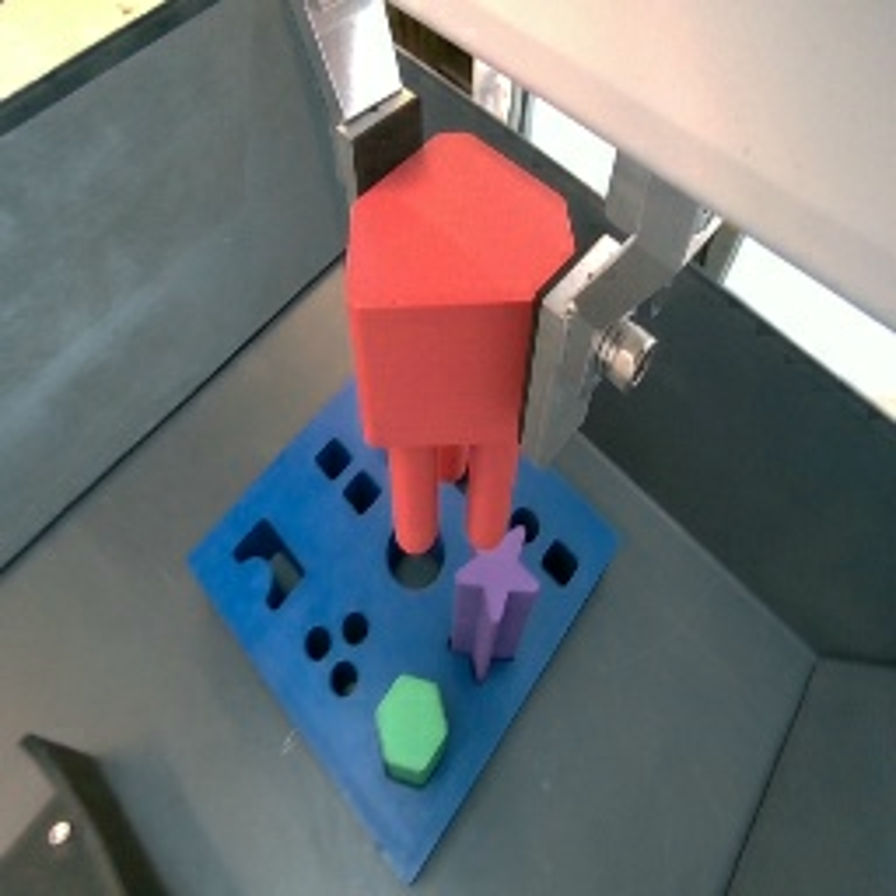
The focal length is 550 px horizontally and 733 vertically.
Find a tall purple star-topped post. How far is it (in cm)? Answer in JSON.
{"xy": [495, 596], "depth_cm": 28.4}
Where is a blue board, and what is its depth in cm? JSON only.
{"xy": [306, 572], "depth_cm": 39.4}
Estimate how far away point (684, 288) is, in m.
0.382
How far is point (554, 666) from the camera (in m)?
0.418
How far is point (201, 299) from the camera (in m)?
0.508
